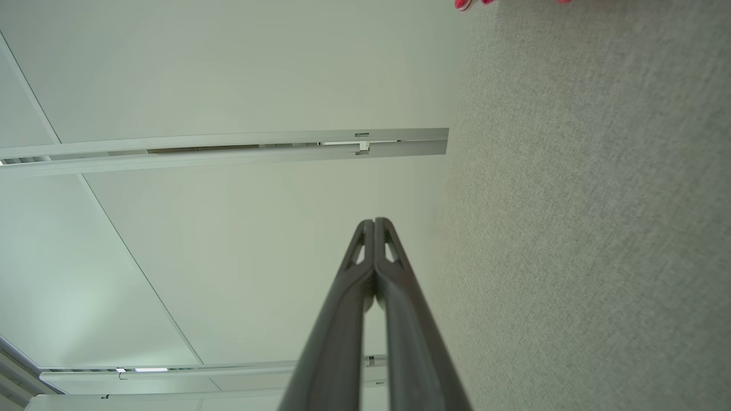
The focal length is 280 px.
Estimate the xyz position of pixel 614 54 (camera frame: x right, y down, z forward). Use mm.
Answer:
(122, -72, 131)

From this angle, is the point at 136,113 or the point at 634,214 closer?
the point at 634,214

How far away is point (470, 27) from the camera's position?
11.89 inches

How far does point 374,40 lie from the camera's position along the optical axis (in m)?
0.601

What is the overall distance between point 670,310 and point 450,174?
27.3 centimetres

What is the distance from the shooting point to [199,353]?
1200 mm

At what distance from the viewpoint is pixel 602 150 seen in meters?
0.142

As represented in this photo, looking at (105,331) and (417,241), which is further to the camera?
(105,331)

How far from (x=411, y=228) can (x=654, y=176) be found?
77.9 centimetres

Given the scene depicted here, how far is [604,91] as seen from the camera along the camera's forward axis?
5.48 inches

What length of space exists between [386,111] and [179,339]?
120.9 cm

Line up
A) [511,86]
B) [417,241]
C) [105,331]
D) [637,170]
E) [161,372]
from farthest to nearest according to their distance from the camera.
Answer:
[161,372], [105,331], [417,241], [511,86], [637,170]

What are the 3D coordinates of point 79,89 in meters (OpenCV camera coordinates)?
(-0.667, -0.267, 0.627)

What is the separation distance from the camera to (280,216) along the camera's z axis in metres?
0.835

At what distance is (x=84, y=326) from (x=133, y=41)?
45.11 inches

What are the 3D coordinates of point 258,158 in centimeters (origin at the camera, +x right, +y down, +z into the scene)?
(-27.6, -11.6, 73.6)

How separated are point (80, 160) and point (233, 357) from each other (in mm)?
966

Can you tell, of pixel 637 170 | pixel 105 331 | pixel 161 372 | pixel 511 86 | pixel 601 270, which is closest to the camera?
pixel 637 170

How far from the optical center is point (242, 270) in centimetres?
94.5

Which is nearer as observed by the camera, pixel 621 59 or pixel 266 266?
pixel 621 59

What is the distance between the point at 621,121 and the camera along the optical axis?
13.1 centimetres

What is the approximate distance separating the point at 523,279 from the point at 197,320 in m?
1.219

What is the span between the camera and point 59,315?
1.023 meters
